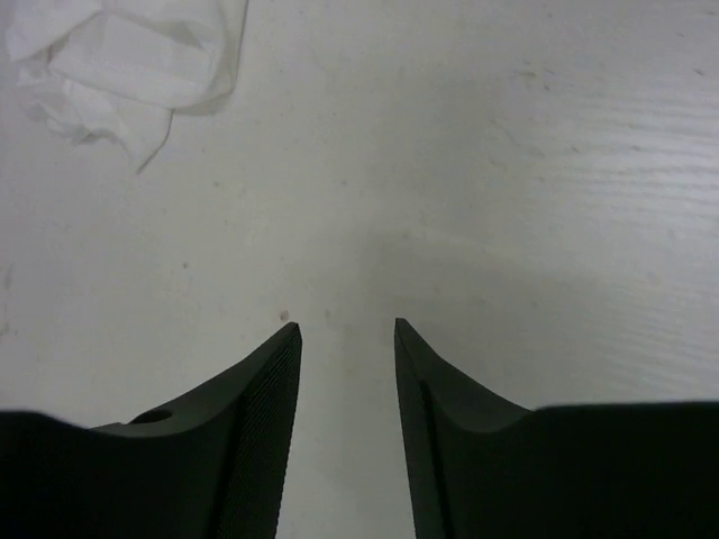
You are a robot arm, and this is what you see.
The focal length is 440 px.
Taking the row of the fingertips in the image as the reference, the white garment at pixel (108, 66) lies above it.
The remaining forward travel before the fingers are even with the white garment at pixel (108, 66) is 0.191 m.
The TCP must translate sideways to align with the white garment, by 0.150 m left.
